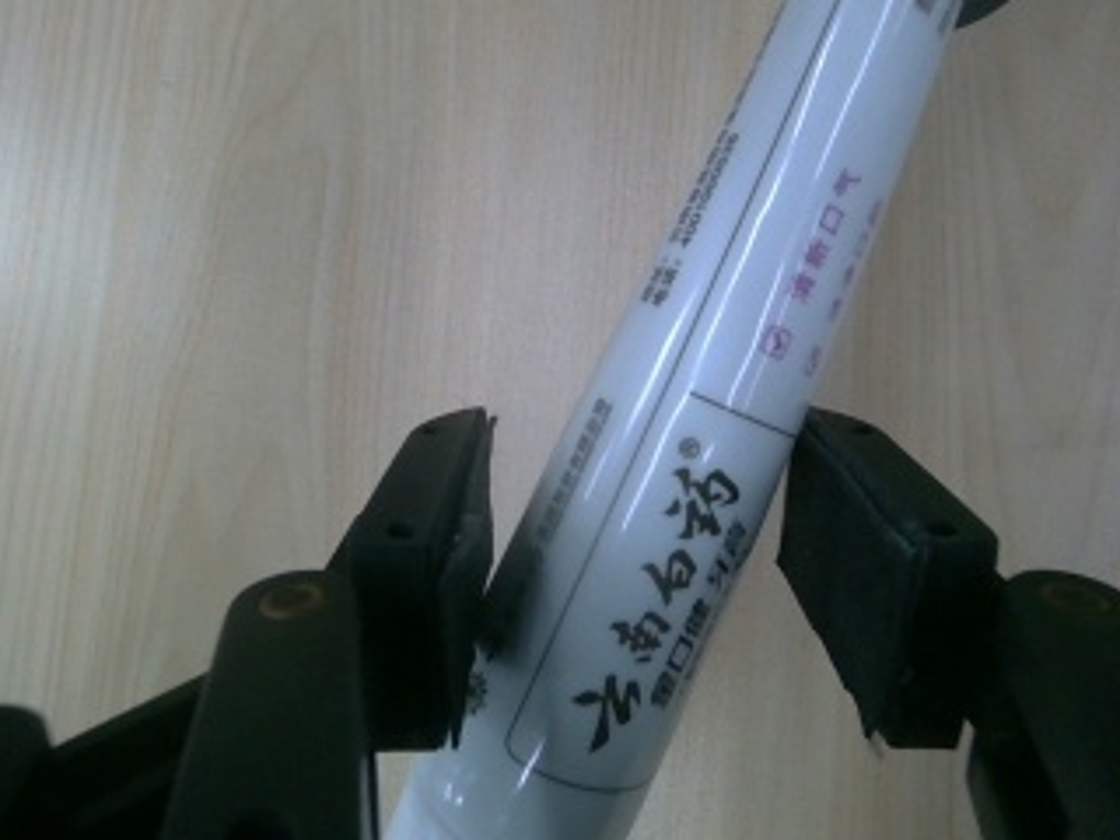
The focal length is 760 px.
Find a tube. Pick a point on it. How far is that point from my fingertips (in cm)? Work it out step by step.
Where the fingertips would meet: at (632, 470), depth ≈ 11.4 cm
Tube: at (631, 544), depth ≈ 8.1 cm
Forward = object depth − fingertip depth = 8.1 − 11.4 = -3.3 cm
Right of the fingertips ≈ -0.3 cm
Down from the fingertips ≈ 0.6 cm
Distance = √(forward² + right² + down²) = √((-3.3)² + (-0.3)² + 0.6²) = 3.4 cm
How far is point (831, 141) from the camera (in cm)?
8.2
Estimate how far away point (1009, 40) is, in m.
0.155
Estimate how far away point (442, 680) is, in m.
0.073
